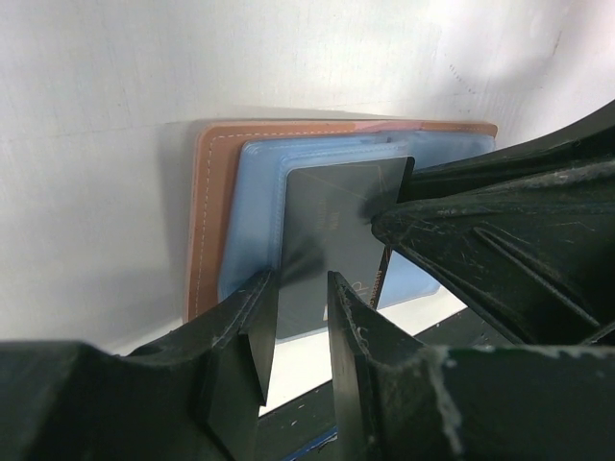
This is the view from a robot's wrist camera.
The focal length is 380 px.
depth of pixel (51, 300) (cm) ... 11.8
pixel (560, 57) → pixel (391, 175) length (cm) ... 12.9
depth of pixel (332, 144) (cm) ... 13.5
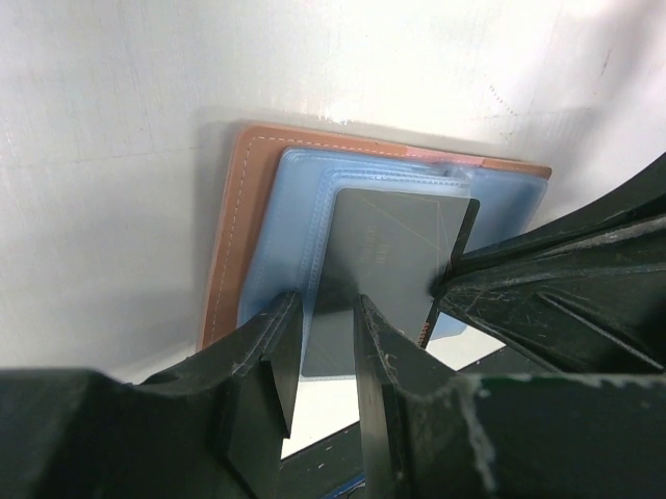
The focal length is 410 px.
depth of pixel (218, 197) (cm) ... 12.5
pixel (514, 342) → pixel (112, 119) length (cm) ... 15.3
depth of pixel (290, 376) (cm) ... 12.5
